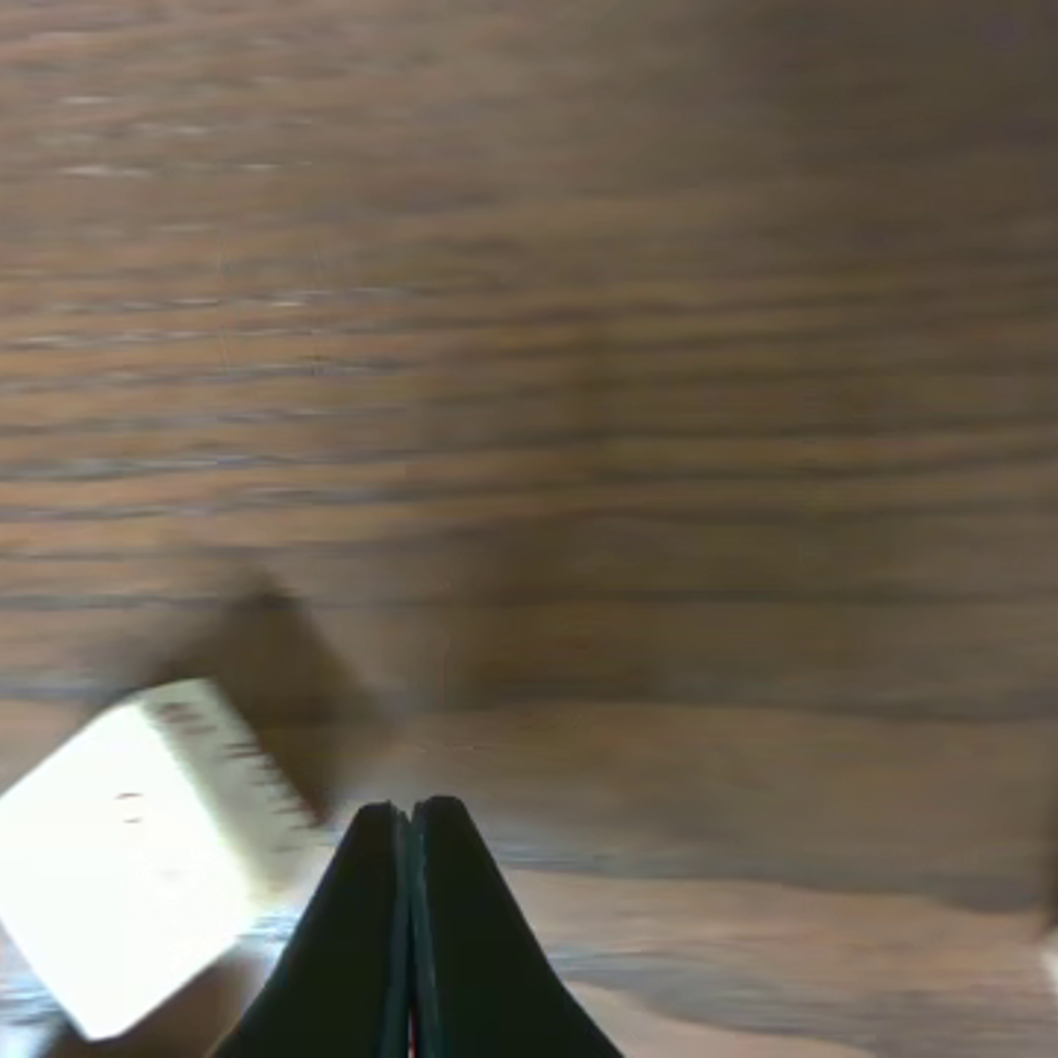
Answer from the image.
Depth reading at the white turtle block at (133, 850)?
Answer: 11.2 centimetres
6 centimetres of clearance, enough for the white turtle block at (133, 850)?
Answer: Yes
